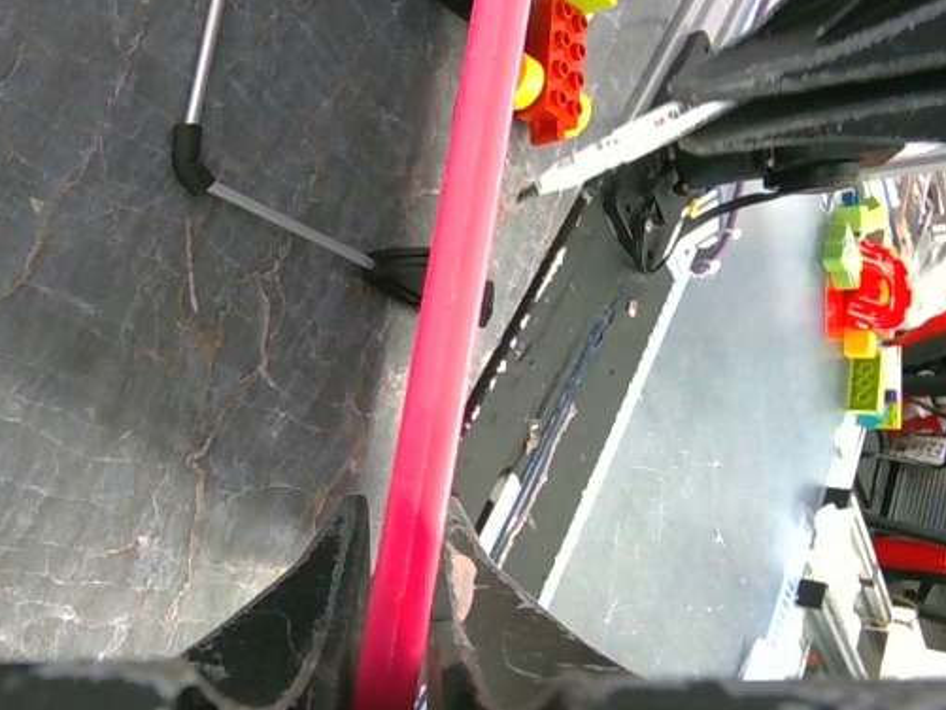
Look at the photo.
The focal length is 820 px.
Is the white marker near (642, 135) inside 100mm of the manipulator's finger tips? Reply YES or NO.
NO

